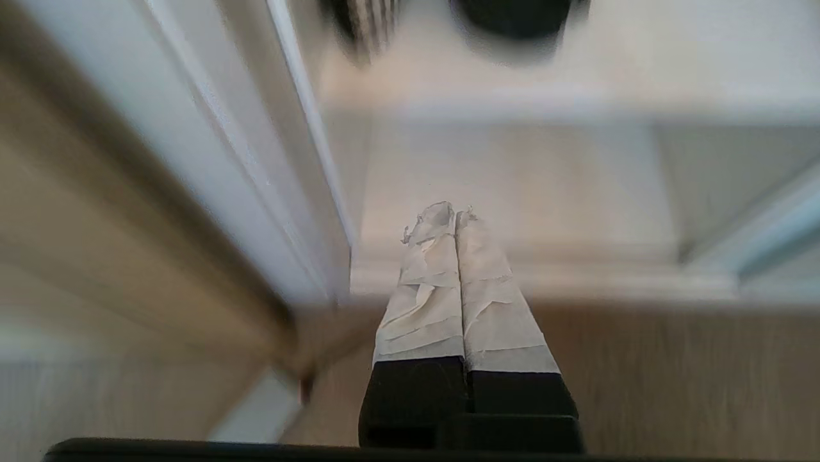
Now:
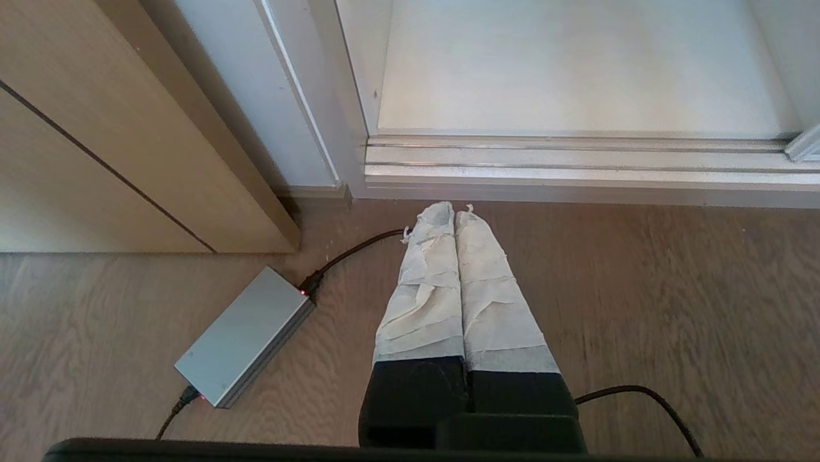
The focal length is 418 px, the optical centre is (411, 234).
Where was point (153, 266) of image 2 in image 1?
[166, 369]
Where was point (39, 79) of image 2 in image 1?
[120, 291]
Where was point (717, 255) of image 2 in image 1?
[633, 351]
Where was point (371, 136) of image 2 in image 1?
[353, 248]
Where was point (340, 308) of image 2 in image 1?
[330, 406]
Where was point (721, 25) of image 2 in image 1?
[635, 155]
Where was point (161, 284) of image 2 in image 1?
[174, 386]
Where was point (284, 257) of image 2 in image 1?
[282, 359]
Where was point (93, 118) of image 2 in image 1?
[151, 305]
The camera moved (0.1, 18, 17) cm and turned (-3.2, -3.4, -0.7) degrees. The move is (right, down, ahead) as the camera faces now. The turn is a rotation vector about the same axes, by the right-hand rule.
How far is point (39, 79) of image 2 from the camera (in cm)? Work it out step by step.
In image 1: (120, 291)
Lens distortion: small
With the camera's turn undone = (120, 291) rotated by (3.2, 3.4, 0.7) degrees = (156, 262)
Parallax in y = 262 - 79 = 183 px
Pixels from centre = 262 - 234 = 28 px
Depth = (focal length * move down - pixels from centre * move ahead) / parallax = (418 * 18 - 28 * 17) / 183 = (7524 - 476) / 183 = 7048 / 183 = 38.5 cm
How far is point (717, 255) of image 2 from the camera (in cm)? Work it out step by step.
In image 1: (633, 351)
Lens distortion: small
With the camera's turn undone = (633, 351) rotated by (3.2, 3.4, 0.7) degrees = (661, 333)
Parallax in y = 333 - 255 = 78 px
Pixels from centre = 333 - 234 = 99 px
Depth = (focal length * move down - pixels from centre * move ahead) / parallax = (418 * 18 - 99 * 17) / 78 = (7524 - 1683) / 78 = 5841 / 78 = 74.9 cm
